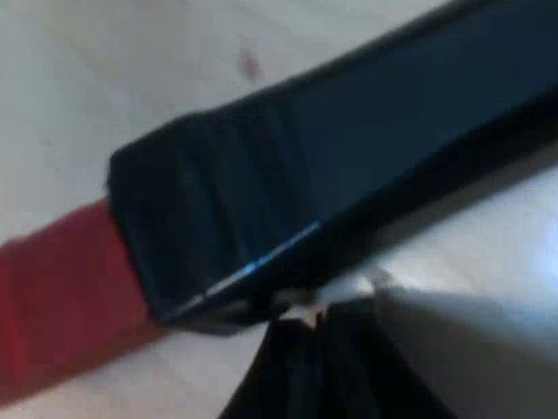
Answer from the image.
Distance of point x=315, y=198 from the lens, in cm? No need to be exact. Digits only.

10

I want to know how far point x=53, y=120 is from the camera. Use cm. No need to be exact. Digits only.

15

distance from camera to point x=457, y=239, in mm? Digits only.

117

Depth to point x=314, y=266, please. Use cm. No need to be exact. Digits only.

11

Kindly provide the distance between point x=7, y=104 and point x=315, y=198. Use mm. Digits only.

80

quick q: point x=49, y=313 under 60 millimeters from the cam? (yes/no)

No

